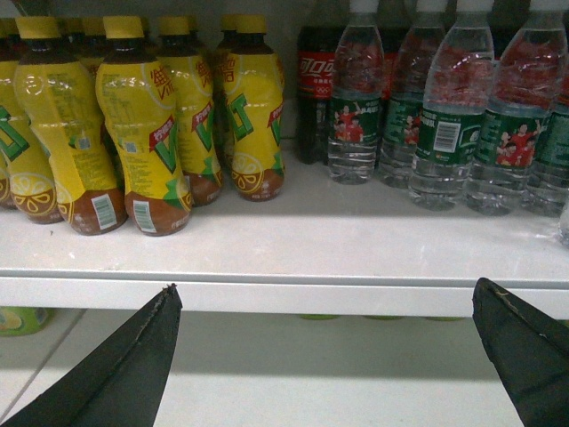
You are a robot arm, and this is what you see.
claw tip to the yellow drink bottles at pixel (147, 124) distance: 27.7 centimetres
